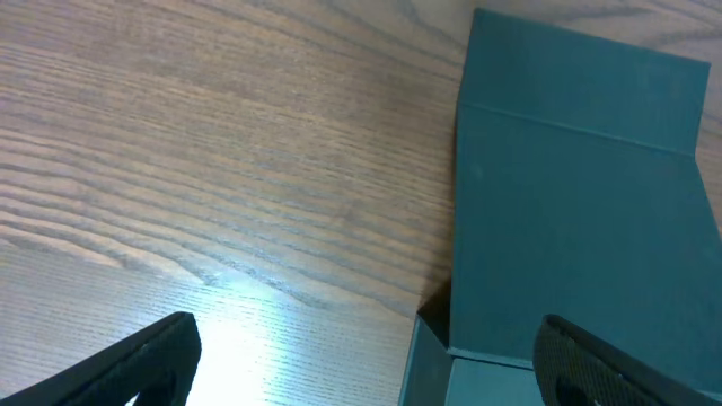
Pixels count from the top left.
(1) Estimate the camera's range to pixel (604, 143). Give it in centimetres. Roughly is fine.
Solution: 29 cm.
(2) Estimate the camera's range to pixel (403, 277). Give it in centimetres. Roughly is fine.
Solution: 28 cm.
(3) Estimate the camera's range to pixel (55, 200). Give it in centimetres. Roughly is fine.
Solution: 26 cm.
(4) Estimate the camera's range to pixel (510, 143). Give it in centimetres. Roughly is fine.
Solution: 27 cm.
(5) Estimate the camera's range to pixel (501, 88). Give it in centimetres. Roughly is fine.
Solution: 29 cm.
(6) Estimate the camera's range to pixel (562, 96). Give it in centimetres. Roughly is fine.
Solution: 29 cm.
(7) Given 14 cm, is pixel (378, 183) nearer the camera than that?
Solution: nope
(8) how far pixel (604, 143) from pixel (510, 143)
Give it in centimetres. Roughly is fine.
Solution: About 8 cm.
